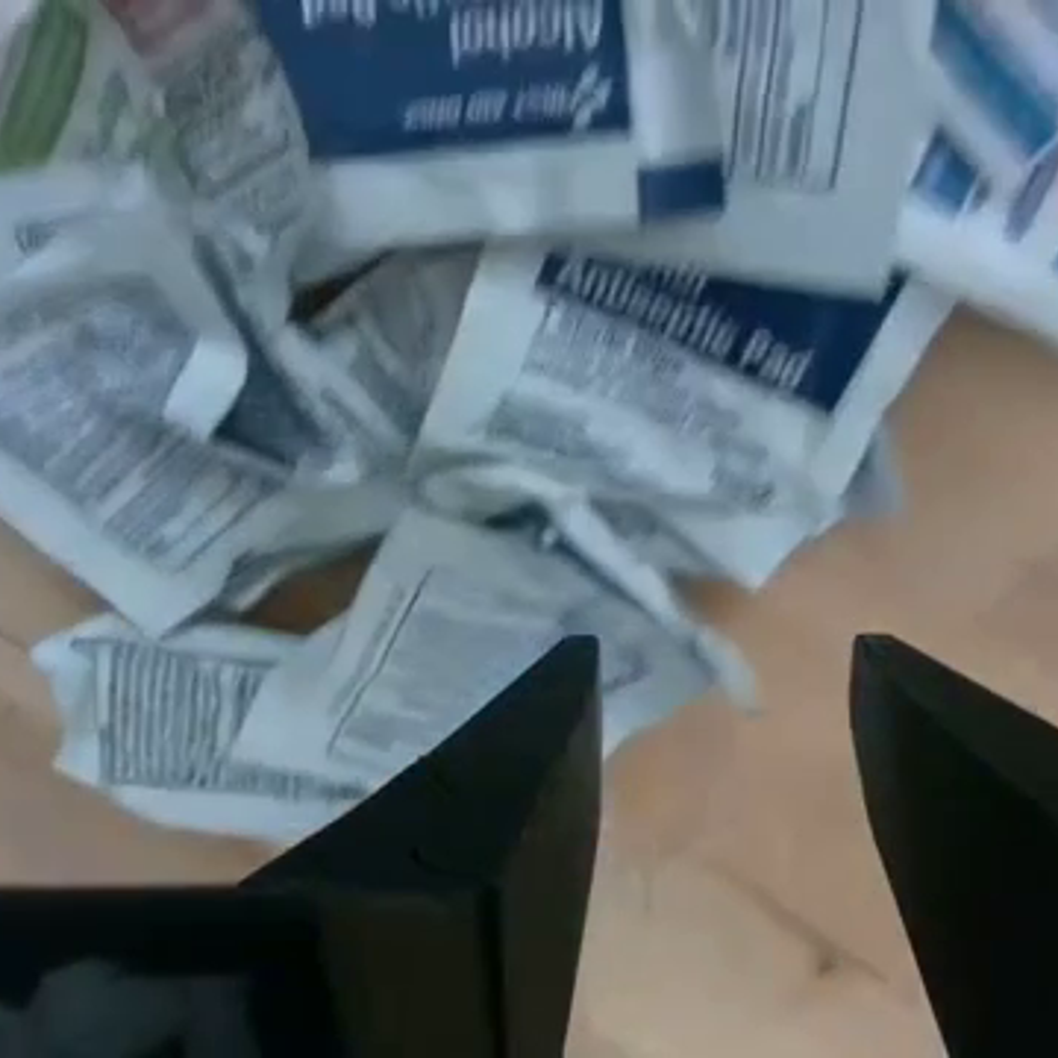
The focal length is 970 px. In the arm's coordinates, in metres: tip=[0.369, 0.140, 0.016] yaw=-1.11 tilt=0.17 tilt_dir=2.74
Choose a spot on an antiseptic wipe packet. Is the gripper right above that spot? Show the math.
Antiseptic wipe packet: at (821, 83)
Where the gripper would land: (764, 583)
Error right in the picture ~ 0.003 m
Error up in the picture ~ 0.062 m
Picture right, in the arm's axes = (cos(yaw), sin(yaw)) = (cos(-1.11), sin(-1.11)) = (0.445, -0.896)
Picture up, in the arm's axes = (-sin(yaw), cos(yaw)) = (0.896, 0.445)
Move = error right * picture right + error up * picture up = 0.003 * (0.445, -0.896) + 0.062 * (0.896, 0.445) = (0.057, 0.025) m
Target = tip + move = (0.369, 0.140) + (0.057, 0.025) = (0.426, 0.165) m
Distance to move = sqrt(0.057**2 + 0.025**2) = 0.062 m
Lined up (within 0.02 m)? 0.062 >= 0.02, so no
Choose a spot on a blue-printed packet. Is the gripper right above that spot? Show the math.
Blue-printed packet: at (683, 392)
Where the gripper would land: (764, 583)
Error right in the picture ~ -0.010 m
Error up in the picture ~ 0.029 m
Picture right, in the arm's axes = (cos(yaw), sin(yaw)) = (cos(-1.11), sin(-1.11)) = (0.445, -0.896)
Picture up, in the arm's axes = (-sin(yaw), cos(yaw)) = (0.896, 0.445)
Move = error right * picture right + error up * picture up = -0.010 * (0.445, -0.896) + 0.029 * (0.896, 0.445) = (0.022, 0.022) m
Target = tip + move = (0.369, 0.140) + (0.022, 0.022) = (0.391, 0.162) m
Distance to move = sqrt(0.022**2 + 0.022**2) = 0.031 m
Lined up (within 0.02 m)? 0.031 >= 0.02, so no
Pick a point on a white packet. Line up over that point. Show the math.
White packet: at (154, 695)
Where the gripper would land: (764, 583)
Error right in the picture ~ -0.086 m
Error up in the picture ~ -0.019 m
Picture right, in the arm's axes = (cos(yaw), sin(yaw)) = (cos(-1.11), sin(-1.11)) = (0.445, -0.896)
Picture up, in the arm's axes = (-sin(yaw), cos(yaw)) = (0.896, 0.445)
Move = error right * picture right + error up * picture up = -0.086 * (0.445, -0.896) + (-0.019) * (0.896, 0.445) = (-0.055, 0.069) m
Target = tip + move = (0.369, 0.140) + (-0.055, 0.069) = (0.314, 0.209) m
Distance to move = sqrt((-0.055)**2 + 0.069**2) = 0.088 m
Lined up to begin with (within 0.02 m)? 0.088 >= 0.02, so no
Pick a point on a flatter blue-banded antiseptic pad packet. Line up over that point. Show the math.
Flatter blue-banded antiseptic pad packet: at (506, 116)
Where the gripper would land: (764, 583)
Error right in the picture ~ -0.030 m
Error up in the picture ~ 0.058 m
Picture right, in the arm's axes = (cos(yaw), sin(yaw)) = (cos(-1.11), sin(-1.11)) = (0.445, -0.896)
Picture up, in the arm's axes = (-sin(yaw), cos(yaw)) = (0.896, 0.445)
Move = error right * picture right + error up * picture up = -0.030 * (0.445, -0.896) + 0.058 * (0.896, 0.445) = (0.039, 0.053) m
Target = tip + move = (0.369, 0.140) + (0.039, 0.053) = (0.408, 0.193) m
Distance to move = sqrt(0.039**2 + 0.053**2) = 0.066 m
Lined up to begin with (within 0.02 m)? 0.066 >= 0.02, so no
